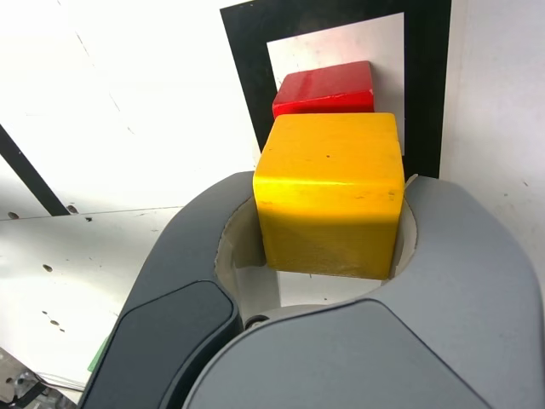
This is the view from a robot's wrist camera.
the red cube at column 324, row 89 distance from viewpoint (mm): 135
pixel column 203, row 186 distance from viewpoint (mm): 220
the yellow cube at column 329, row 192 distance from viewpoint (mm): 90
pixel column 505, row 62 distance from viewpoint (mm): 145
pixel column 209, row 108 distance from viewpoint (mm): 184
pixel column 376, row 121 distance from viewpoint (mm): 107
